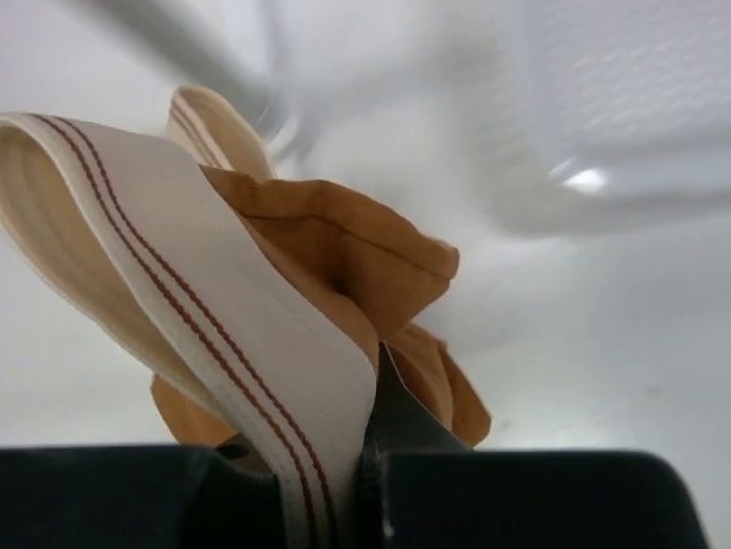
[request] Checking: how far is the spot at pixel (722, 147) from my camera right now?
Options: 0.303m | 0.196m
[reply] 0.303m
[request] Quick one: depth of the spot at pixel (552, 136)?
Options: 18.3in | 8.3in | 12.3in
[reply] 12.3in
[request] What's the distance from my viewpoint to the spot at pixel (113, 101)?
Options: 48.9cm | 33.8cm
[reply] 33.8cm
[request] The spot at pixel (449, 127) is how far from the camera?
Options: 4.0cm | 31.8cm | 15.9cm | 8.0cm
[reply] 31.8cm
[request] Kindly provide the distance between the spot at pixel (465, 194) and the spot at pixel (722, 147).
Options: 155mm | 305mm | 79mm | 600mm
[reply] 155mm
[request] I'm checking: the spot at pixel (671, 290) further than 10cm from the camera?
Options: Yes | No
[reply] Yes
